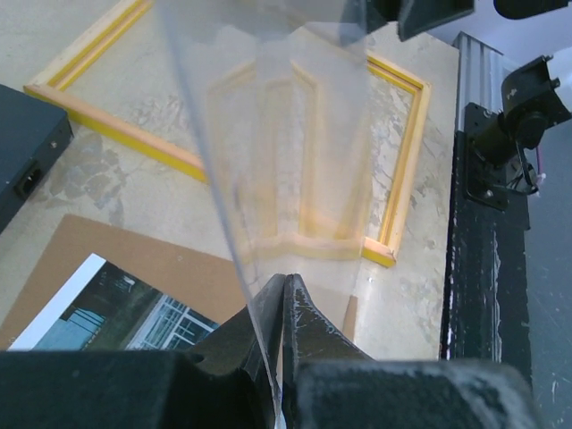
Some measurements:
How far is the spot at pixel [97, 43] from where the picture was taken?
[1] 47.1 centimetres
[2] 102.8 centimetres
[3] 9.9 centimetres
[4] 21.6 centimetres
1
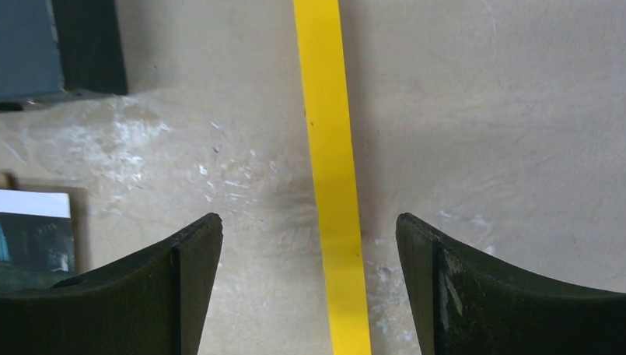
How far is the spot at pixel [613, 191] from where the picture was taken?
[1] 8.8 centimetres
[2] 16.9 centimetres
2
